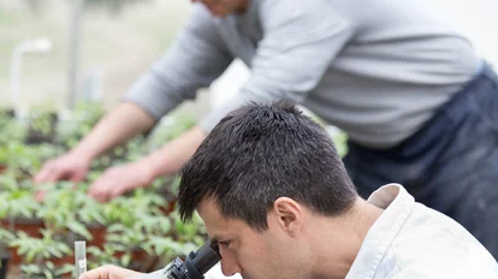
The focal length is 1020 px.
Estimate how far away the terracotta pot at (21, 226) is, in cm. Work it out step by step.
Endpoints: (2, 220), (42, 228)
Actual size ≈ 14.3 cm
Size in the image = √((42 − 2)² + (228 − 220)²) = 41 px
Depth = focal length × actual size ÷ size in the image = 1020 × 14.3 ÷ 41 = 355.8 cm
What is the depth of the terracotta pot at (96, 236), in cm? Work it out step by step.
Endpoints: (99, 224), (99, 247)
Actual size ≈ 8.2 cm
Size in the image = 247 − 224 = 23 px
Depth = focal length × actual size ÷ size in the image = 1020 × 8.2 ÷ 23 = 363.7 cm
